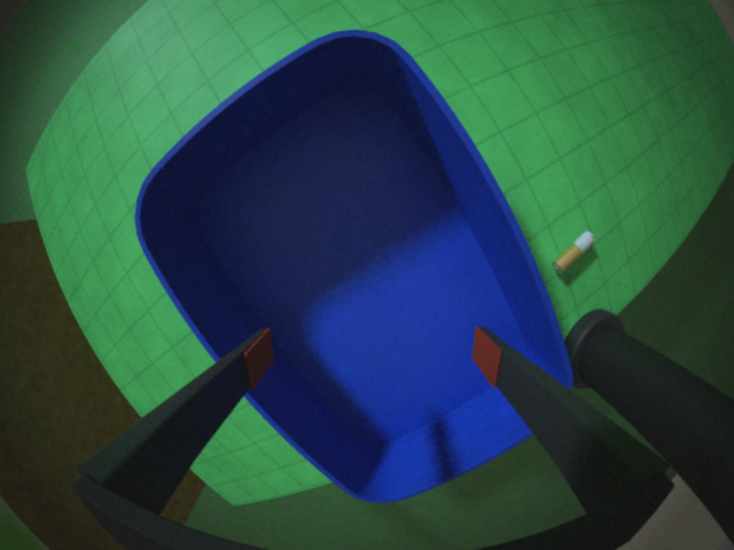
> I need to know: is the battery at pixel <574, 252> over 40 centimetres from the camera?
No
> Let me know the depth of the bin at pixel <353, 264>.
~22.5 centimetres
> Is the surface at <583, 128> farther from the camera than the surface at <517, 503>, or is it the other way around?
The surface at <517, 503>
